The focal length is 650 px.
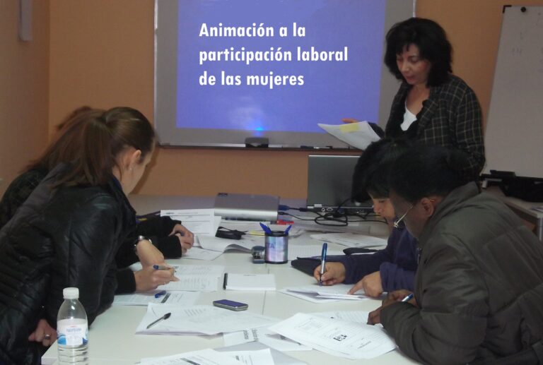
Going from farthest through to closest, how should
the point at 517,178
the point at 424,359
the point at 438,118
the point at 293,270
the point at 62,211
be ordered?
the point at 517,178, the point at 438,118, the point at 293,270, the point at 62,211, the point at 424,359

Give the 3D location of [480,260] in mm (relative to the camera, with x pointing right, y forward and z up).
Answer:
(452, 1411, -170)

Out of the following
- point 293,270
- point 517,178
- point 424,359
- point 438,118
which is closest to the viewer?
point 424,359

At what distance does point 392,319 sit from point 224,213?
1.94 meters

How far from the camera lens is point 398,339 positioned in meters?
1.52

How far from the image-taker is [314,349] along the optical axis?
5.08ft

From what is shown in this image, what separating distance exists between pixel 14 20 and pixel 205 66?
4.45 ft

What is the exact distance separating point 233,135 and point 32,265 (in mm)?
3293

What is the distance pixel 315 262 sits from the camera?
2.34 m

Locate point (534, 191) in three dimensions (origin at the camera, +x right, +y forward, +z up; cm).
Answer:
(162, 402, -6)

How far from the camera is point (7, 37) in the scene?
4383 mm

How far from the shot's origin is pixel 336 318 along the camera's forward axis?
1.76 metres

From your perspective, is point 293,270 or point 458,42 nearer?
point 293,270

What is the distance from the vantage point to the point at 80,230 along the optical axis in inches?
65.7

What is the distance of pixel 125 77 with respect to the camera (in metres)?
4.95

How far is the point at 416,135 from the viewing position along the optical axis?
10.0ft

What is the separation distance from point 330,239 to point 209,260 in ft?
2.16

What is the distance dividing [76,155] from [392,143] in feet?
3.25

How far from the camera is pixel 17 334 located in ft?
5.55

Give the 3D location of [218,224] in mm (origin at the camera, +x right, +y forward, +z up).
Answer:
(-248, 3070, -196)

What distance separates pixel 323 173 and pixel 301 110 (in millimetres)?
1505

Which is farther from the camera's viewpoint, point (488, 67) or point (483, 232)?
point (488, 67)

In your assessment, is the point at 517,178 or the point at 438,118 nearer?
the point at 438,118
